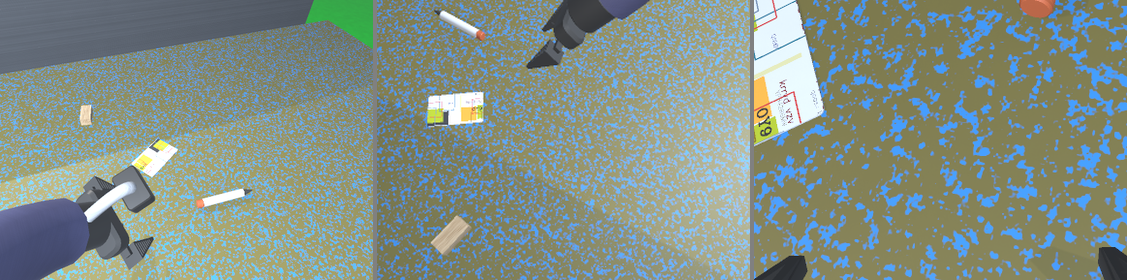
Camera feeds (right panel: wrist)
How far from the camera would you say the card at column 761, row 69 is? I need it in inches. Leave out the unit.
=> 9.1
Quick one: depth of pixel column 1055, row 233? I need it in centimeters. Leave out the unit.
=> 16.2
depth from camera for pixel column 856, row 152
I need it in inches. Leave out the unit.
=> 7.9
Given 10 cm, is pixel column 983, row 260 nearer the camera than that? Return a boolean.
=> False
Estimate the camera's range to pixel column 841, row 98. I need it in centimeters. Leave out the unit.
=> 21.2
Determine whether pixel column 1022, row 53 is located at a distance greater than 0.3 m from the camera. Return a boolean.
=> False
